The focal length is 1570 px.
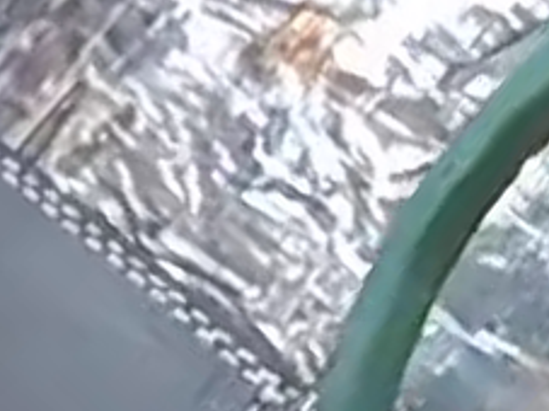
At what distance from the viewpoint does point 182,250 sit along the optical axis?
213 millimetres

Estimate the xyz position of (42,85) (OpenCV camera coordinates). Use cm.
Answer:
(-3.2, -1.7, 22.8)

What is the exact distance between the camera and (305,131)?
0.22 meters

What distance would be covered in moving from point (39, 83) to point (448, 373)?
0.07 m

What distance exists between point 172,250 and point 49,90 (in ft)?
0.10

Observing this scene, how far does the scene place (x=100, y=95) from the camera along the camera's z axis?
8.90 inches

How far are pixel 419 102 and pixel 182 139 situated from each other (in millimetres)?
33

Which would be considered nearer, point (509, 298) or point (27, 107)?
point (509, 298)

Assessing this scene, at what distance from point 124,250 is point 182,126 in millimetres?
27

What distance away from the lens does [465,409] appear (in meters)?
0.20

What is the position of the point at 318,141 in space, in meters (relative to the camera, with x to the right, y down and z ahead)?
(0.006, -0.009, 0.218)

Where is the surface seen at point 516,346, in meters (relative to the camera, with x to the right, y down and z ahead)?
(0.031, 0.018, 0.198)

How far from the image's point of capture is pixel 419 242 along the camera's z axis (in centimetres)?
14.3

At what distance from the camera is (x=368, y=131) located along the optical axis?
0.22m

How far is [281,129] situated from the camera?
220 mm

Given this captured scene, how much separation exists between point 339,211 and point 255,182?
0.01 metres

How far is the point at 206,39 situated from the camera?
0.23m

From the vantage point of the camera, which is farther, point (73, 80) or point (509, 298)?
point (73, 80)

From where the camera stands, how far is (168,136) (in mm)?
222
